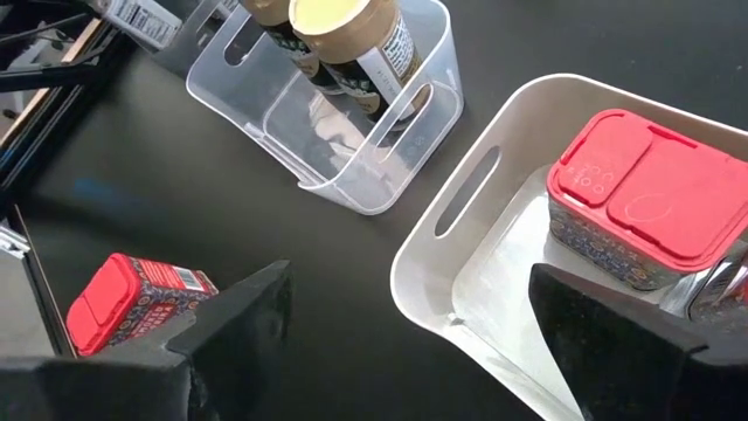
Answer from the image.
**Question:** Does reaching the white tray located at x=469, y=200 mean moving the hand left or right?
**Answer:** Right

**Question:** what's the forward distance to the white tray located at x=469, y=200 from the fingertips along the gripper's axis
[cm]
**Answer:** 10.2 centimetres

